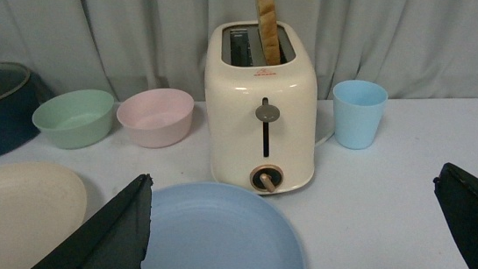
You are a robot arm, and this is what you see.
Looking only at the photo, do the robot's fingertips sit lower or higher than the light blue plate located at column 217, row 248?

higher

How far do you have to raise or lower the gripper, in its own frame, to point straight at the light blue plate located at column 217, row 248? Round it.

down: 10 inches

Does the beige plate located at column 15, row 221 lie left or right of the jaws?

left

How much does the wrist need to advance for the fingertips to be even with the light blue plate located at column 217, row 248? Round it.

around 7 inches

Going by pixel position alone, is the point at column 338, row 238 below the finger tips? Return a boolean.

true

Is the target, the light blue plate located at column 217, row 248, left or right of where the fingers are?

left

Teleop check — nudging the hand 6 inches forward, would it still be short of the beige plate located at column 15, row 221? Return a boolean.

true

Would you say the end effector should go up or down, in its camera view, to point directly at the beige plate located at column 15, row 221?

down

